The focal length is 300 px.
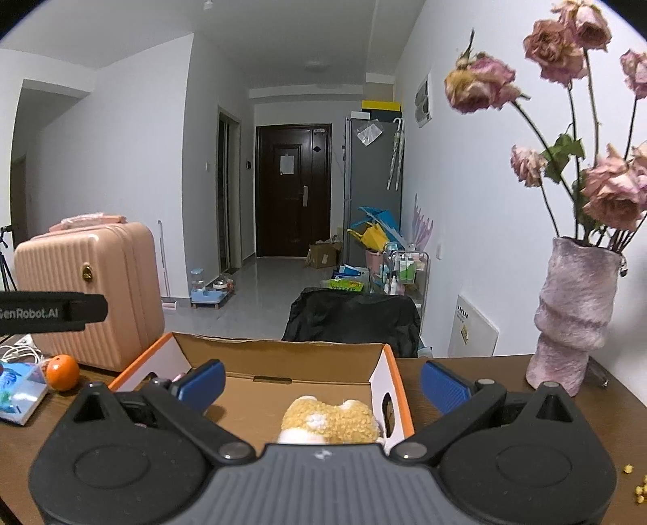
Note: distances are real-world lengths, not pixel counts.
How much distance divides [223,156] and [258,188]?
114.6 cm

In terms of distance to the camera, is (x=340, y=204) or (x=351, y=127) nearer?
(x=351, y=127)

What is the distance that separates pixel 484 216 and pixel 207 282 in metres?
2.762

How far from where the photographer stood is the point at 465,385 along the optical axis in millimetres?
96

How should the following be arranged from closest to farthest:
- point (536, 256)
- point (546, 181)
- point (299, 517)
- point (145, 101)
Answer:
point (299, 517) < point (546, 181) < point (536, 256) < point (145, 101)

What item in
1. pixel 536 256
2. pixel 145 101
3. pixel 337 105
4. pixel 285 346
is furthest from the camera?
pixel 337 105

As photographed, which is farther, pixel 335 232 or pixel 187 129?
pixel 335 232

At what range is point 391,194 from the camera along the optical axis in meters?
2.731

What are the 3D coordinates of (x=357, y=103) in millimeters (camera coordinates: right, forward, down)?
(500, 3902, -2854)

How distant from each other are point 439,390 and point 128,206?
122.26 inches

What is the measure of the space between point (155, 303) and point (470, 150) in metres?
1.344

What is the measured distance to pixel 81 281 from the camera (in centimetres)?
33.9

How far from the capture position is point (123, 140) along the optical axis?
2.169 m

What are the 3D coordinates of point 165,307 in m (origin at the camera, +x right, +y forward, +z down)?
(-1.538, 2.638, 0.159)

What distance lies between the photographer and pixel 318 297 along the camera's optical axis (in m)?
1.171

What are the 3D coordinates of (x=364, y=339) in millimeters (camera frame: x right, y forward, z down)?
(152, 1122, 182)

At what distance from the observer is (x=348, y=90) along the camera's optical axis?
365.4 cm

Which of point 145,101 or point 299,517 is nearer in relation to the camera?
point 299,517

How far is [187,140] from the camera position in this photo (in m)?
2.284

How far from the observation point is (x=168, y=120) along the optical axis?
2.129 meters

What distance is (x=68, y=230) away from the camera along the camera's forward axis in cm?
36.3

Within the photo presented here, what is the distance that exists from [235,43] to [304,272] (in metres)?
2.954

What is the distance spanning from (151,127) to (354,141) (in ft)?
6.355
